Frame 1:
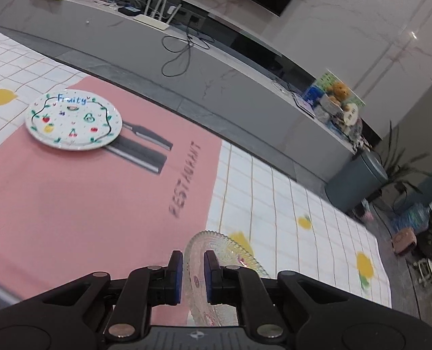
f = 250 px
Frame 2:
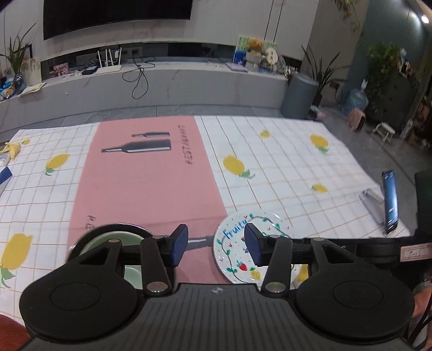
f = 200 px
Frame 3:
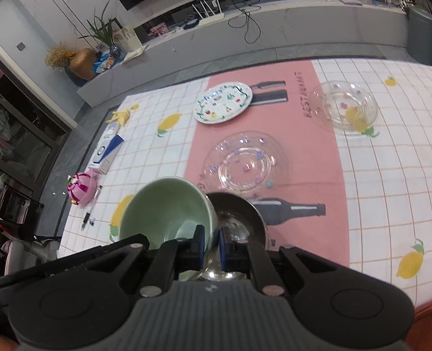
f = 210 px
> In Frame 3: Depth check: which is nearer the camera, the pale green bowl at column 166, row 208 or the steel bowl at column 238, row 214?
the pale green bowl
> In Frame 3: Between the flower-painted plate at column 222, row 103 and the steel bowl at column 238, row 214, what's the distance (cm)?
Best guess: 32 cm.
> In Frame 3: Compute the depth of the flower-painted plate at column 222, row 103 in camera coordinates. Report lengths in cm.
The flower-painted plate at column 222, row 103 sits about 47 cm away.
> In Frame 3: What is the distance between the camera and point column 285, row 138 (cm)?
It's about 37 cm away.
